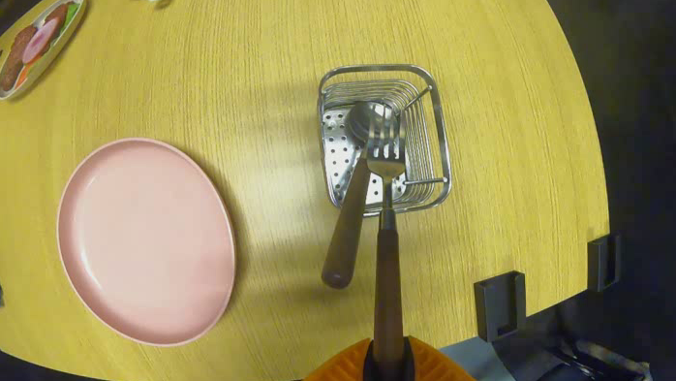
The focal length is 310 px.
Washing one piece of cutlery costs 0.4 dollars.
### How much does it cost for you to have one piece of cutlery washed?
0.4 dollars

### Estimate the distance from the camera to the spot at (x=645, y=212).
38.3 centimeters

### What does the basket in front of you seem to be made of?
metal

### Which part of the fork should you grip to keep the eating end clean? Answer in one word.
handle

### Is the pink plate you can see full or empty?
empty

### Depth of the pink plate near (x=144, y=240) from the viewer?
25.6 centimeters

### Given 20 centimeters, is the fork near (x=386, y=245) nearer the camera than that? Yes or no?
Yes

